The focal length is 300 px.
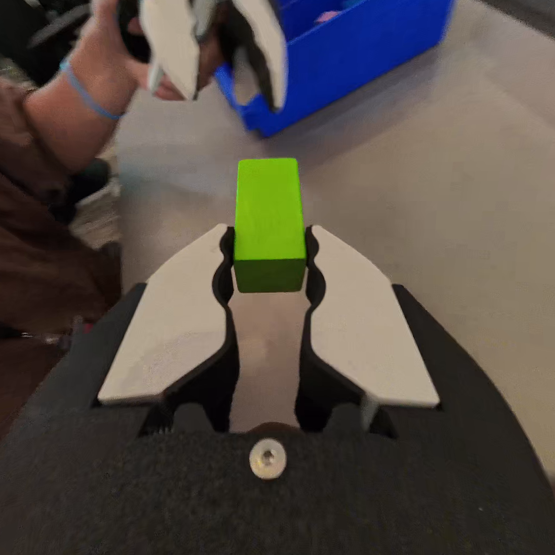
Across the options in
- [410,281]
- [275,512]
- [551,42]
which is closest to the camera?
[275,512]

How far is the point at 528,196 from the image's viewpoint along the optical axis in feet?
0.89

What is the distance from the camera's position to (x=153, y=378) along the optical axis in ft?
0.22

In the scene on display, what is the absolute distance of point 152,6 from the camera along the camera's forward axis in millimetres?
148

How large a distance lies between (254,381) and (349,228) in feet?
0.58

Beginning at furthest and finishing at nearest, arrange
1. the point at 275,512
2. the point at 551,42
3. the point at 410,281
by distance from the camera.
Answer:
the point at 551,42 → the point at 410,281 → the point at 275,512

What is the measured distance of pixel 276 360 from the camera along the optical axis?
0.28 m

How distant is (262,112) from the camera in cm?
35.5

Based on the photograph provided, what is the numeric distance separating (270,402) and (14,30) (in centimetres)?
141.5

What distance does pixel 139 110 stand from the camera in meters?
0.53

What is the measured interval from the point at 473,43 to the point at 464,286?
331 mm

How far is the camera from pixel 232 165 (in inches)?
15.61

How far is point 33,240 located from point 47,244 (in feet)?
0.07

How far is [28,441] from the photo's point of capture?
0.185 ft

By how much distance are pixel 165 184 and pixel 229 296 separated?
1.225ft

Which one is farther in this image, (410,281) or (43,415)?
(410,281)

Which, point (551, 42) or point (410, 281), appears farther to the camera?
point (551, 42)

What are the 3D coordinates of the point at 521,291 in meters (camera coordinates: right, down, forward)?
(0.195, 0.010, 0.245)

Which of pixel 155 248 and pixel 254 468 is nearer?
pixel 254 468

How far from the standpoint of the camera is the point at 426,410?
0.210 ft

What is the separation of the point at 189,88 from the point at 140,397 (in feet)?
0.52

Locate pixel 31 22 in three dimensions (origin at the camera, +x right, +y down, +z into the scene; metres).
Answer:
(-0.887, -0.921, 0.979)

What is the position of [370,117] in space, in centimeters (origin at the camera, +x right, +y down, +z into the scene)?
(11.6, -20.2, 36.0)
